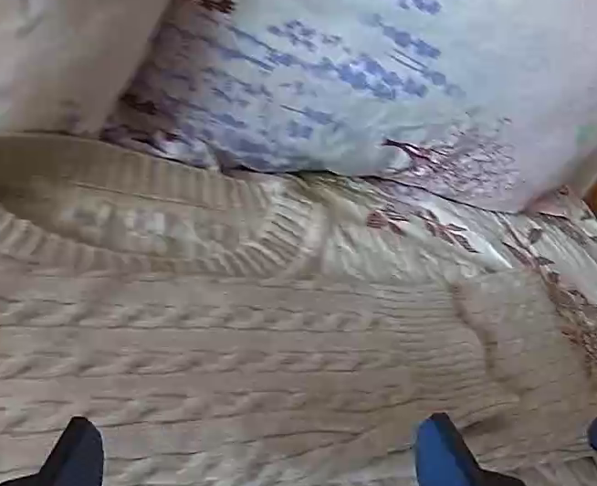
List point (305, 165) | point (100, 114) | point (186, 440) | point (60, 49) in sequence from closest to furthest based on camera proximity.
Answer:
point (186, 440)
point (60, 49)
point (100, 114)
point (305, 165)

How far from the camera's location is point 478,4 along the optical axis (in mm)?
282

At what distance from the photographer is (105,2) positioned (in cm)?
20.3

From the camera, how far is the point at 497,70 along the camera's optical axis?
31.2 centimetres

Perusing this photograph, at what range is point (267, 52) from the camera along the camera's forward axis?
277 millimetres

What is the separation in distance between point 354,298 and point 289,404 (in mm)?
85

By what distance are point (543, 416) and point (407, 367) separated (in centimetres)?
8.8

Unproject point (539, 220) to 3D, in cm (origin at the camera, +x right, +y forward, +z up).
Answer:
(23.6, 51.3, 2.5)

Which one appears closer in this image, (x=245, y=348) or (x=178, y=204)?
(x=245, y=348)

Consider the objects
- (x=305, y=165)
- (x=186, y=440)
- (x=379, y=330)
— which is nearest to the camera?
(x=186, y=440)

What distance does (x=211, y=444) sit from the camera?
180 millimetres

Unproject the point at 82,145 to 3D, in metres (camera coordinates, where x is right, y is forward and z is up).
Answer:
(-0.097, 0.239, 0.045)

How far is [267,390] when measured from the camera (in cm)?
21.1

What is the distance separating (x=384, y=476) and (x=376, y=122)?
200 millimetres

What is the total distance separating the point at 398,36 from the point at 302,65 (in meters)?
0.054

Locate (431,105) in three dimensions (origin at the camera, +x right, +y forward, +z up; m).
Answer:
(0.079, 0.320, 0.082)

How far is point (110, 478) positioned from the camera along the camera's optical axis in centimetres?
15.3

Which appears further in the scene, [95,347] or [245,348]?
[245,348]

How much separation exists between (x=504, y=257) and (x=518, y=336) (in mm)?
110

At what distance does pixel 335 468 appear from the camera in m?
0.196

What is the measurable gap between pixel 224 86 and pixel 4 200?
125 mm

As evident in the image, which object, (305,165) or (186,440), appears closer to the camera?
(186,440)

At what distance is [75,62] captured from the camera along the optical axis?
20.9 centimetres
